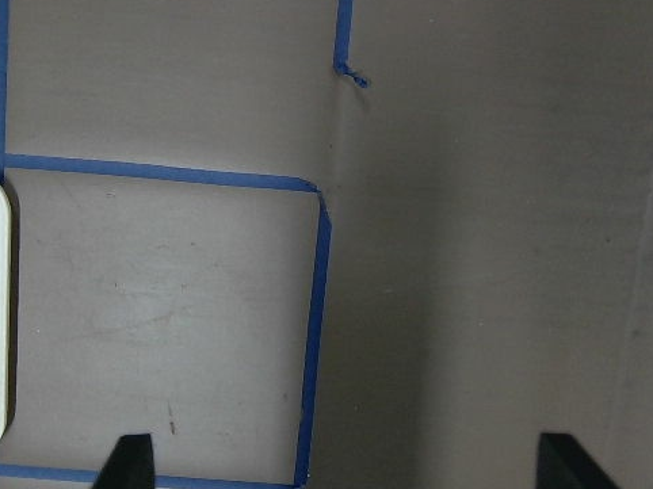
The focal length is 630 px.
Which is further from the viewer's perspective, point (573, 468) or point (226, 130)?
point (226, 130)

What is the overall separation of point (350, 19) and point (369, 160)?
101 millimetres

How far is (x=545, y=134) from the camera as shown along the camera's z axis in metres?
0.46

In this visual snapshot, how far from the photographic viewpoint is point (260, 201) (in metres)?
0.46

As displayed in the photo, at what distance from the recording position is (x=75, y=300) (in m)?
0.47

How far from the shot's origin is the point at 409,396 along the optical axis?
0.49 metres

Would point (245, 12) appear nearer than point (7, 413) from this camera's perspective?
Yes

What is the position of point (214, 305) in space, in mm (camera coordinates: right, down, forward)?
(-84, 46, 472)

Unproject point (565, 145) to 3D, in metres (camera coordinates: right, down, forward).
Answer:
(0.175, -0.073, 0.465)

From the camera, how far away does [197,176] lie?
454 millimetres

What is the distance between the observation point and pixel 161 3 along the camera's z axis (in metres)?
0.43

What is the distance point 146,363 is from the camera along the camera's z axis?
1.564 ft

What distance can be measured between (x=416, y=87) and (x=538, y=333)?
209mm

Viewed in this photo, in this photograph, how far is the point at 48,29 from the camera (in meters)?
0.43

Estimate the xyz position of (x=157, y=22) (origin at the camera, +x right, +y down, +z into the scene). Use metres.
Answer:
(-0.119, -0.157, 0.435)

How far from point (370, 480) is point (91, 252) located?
0.28m

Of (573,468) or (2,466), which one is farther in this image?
(2,466)

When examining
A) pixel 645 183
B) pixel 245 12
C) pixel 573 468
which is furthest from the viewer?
pixel 645 183

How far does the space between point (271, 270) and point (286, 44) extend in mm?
165

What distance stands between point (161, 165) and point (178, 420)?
19.6 cm

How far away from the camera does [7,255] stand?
45.5 cm

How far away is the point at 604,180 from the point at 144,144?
34.0 cm

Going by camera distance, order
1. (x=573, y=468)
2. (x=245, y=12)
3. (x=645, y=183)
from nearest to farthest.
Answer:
(x=573, y=468), (x=245, y=12), (x=645, y=183)
